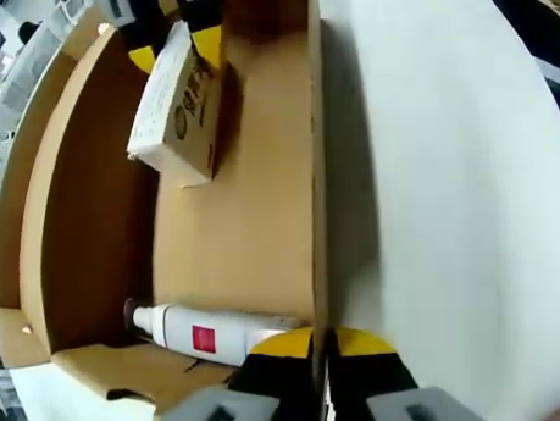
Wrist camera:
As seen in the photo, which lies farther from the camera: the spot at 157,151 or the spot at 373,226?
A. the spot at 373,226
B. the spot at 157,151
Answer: A. the spot at 373,226
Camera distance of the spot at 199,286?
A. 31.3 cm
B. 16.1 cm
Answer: B. 16.1 cm
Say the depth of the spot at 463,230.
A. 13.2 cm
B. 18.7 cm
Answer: A. 13.2 cm
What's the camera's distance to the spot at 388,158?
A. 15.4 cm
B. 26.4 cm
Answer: A. 15.4 cm
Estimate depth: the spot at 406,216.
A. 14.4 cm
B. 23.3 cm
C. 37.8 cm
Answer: A. 14.4 cm
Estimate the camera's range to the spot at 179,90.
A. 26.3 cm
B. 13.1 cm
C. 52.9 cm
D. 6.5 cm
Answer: B. 13.1 cm
